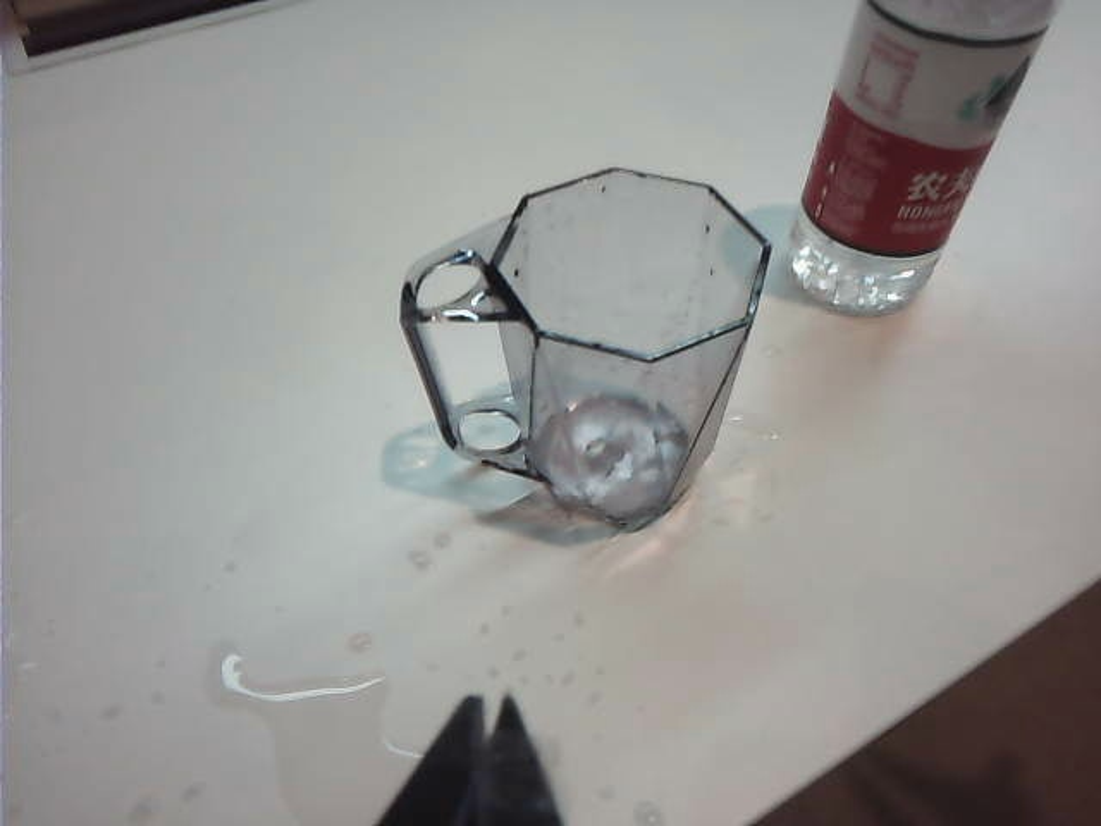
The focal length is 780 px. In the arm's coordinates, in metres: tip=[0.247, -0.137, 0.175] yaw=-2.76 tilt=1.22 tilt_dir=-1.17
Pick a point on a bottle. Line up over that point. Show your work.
Bottle: at (912, 155)
Going straight down, the gripper lands: below the picture
Gap right in the picture ≈ 0.133 m
Gap up in the picture ≈ 0.232 m
Picture right, in the arm's axes = (cos(yaw), sin(yaw)) = (cos(-2.76), sin(-2.76)) = (-0.928, -0.372)
Picture up, in the arm's axes = (-sin(yaw), cos(yaw)) = (0.372, -0.928)
Move = gap right × picture right + gap up × picture up = 0.133 × (-0.928, -0.372) + 0.232 × (0.372, -0.928) = (-0.037, -0.265) m
Target = tip + move = (0.247, -0.137) + (-0.037, -0.265) = (0.210, -0.402) m
Distance to move = √((-0.037)² + (-0.265)²) = 0.268 m
Lined up to begin with (within 0.02 m)? 0.268 ≥ 0.02, so no
